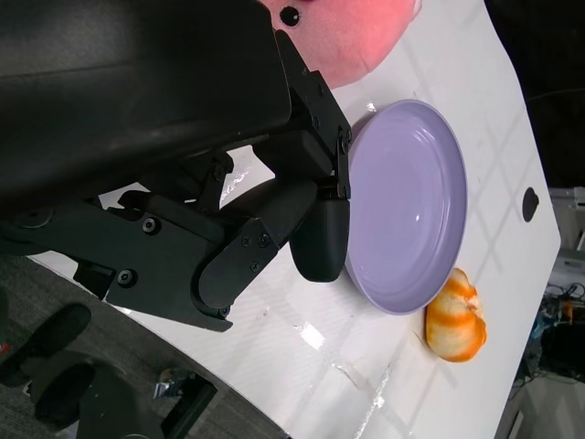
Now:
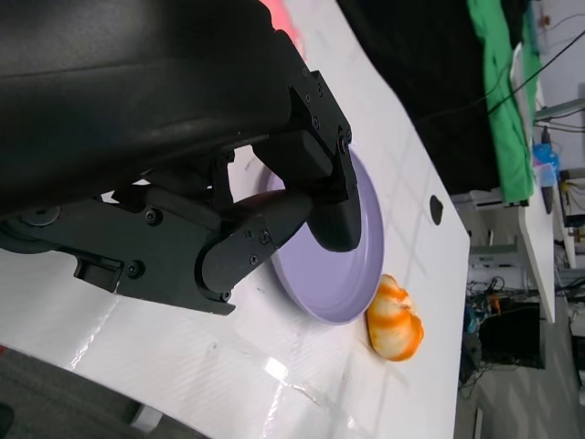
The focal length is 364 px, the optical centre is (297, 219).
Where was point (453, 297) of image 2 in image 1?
[527, 302]
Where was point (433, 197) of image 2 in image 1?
[530, 189]
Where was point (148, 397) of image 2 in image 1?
[194, 351]
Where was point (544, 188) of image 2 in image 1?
out of view
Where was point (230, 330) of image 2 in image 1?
[284, 300]
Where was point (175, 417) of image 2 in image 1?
[216, 374]
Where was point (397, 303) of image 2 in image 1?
[463, 302]
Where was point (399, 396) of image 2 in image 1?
[444, 394]
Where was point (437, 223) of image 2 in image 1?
[527, 219]
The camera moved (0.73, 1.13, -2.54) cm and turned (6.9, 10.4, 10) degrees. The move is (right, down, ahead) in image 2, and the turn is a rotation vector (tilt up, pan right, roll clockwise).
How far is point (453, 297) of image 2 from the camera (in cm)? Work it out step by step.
In image 1: (527, 302)
Lens distortion: small
With the camera's turn undone = (527, 302) rotated by (-6.9, -10.4, -10) degrees = (462, 306)
Parallax in x = 462 - 453 = 9 px, too small to triangulate
Depth by eye: about 71.3 cm
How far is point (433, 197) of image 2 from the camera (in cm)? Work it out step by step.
In image 1: (530, 189)
Lens distortion: small
With the camera's turn undone = (530, 189) rotated by (-6.9, -10.4, -10) degrees = (440, 203)
Parallax in x = 440 - 433 = 7 px, too small to triangulate
Depth by eye: about 70.1 cm
